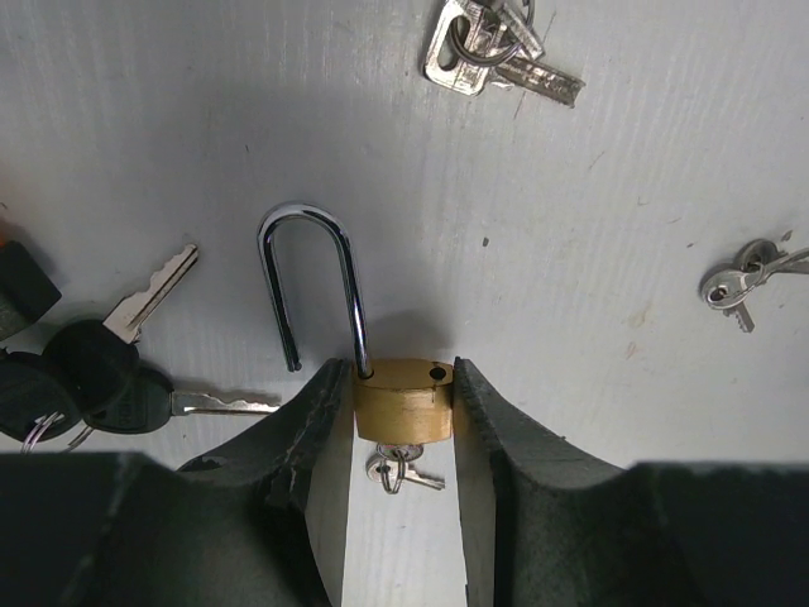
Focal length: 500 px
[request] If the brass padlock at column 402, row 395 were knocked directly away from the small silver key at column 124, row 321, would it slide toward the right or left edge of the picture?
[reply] right
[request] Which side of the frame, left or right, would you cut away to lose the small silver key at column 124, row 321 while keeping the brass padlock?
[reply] left
